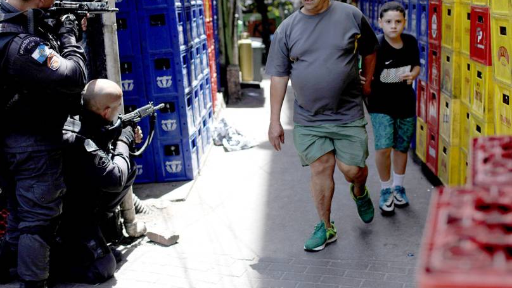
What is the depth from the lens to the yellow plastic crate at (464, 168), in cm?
513.7
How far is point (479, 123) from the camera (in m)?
4.742
